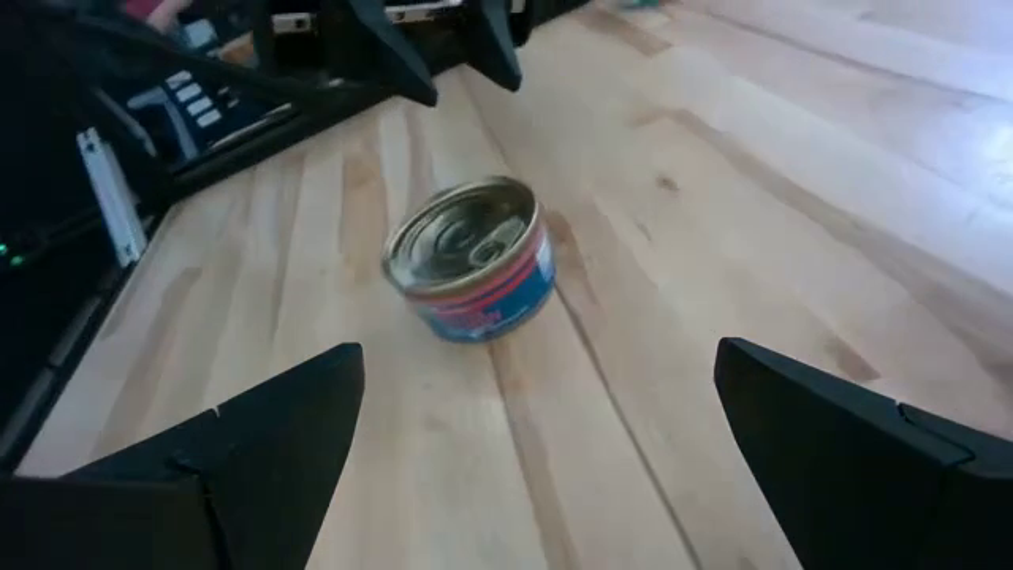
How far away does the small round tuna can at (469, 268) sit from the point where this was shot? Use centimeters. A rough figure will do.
Roughly 24 cm from the viewpoint.
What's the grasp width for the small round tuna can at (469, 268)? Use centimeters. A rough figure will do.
It measures about 8 cm.
